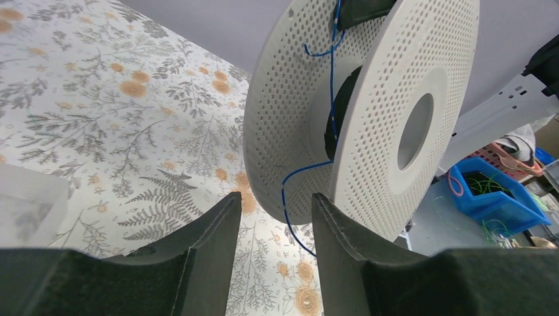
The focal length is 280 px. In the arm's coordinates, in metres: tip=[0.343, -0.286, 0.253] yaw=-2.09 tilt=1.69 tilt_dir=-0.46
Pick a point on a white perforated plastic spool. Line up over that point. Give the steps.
White perforated plastic spool: pixel (418, 67)
Spot straight below the gripper: below the picture
Gap right in the picture ≈ 0.043 m
Gap up in the picture ≈ 0.044 m
Picture right, in the arm's axes = (cos(yaw), sin(yaw)) = (cos(-2.09), sin(-2.09)) = (-0.496, -0.868)
Picture up, in the arm's axes = (-sin(yaw), cos(yaw)) = (0.868, -0.496)
Move = gap right × picture right + gap up × picture up = 0.043 × (-0.496, -0.868) + 0.044 × (0.868, -0.496) = (0.017, -0.059) m
New position = tip + move = (0.343, -0.286) + (0.017, -0.059) = (0.360, -0.345) m
Length of the move = √(0.017² + (-0.059)²) = 0.061 m
Lined up already (within 0.02 m)? 0.061 ≥ 0.02, so no
